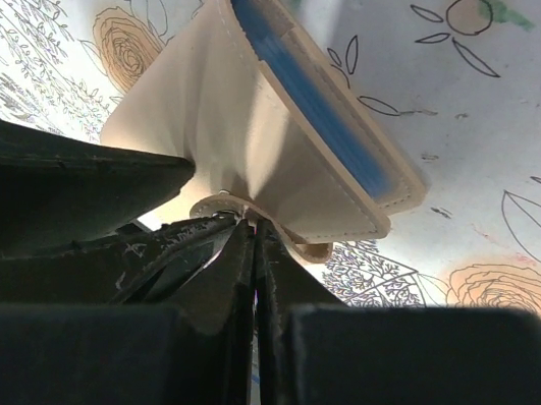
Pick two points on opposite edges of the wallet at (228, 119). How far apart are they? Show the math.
Physical size ~ 7.7 cm
Endpoints: (167, 45), (332, 245)
Size in pixels = sqrt((332 - 167)**2 + (245 - 45)**2) = 259 px
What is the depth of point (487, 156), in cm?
10.2
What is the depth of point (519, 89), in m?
0.089
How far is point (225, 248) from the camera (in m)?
0.114
